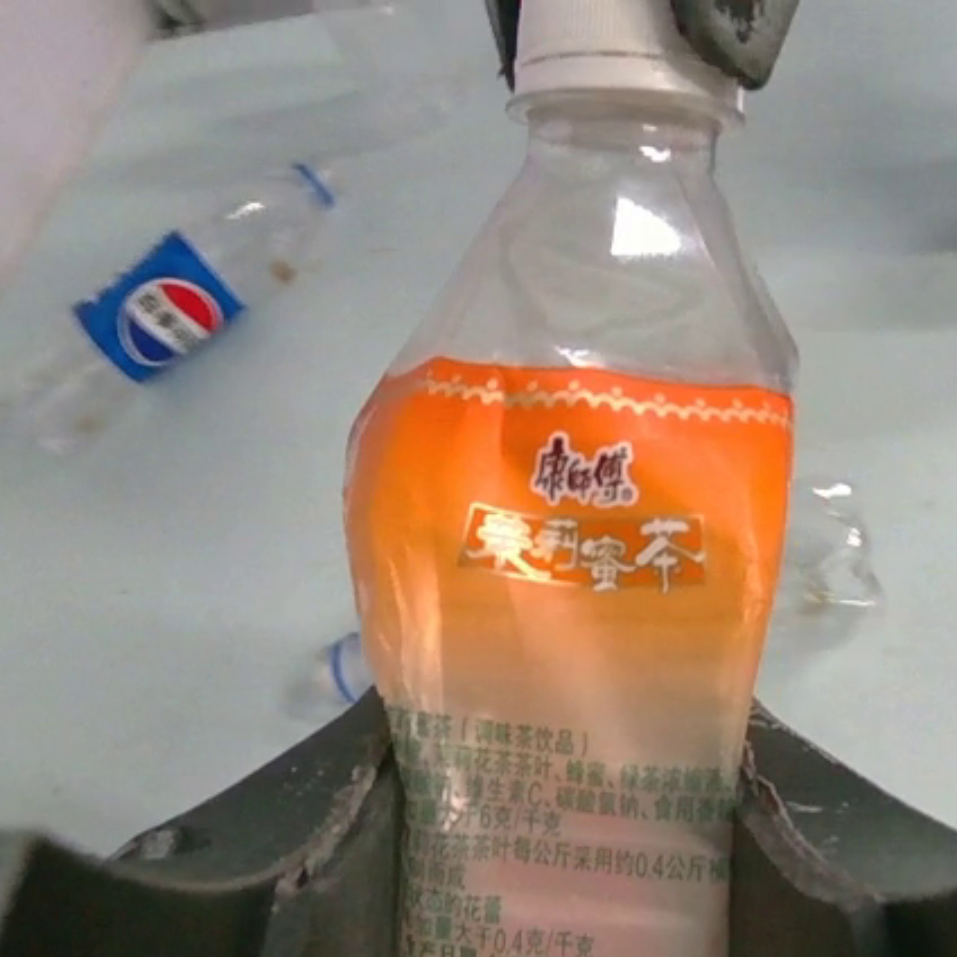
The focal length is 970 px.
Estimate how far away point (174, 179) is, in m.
0.680
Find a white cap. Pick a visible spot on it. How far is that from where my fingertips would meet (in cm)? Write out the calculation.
Where the fingertips would meet: pixel (568, 659), depth ~ 14.9 cm
White cap: pixel (594, 44), depth ~ 11.6 cm
Ahead = object depth - fingertip depth = 11.6 - 14.9 = -3.3 cm
Right of the fingertips ~ 0.4 cm
Down from the fingertips ~ -7.8 cm
Distance = sqrt(ahead**2 + right**2 + down**2) = sqrt((-3.3)**2 + 0.4**2 + (-7.8)**2) = 8.5 cm
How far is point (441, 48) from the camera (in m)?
0.598
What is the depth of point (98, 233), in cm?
68.2
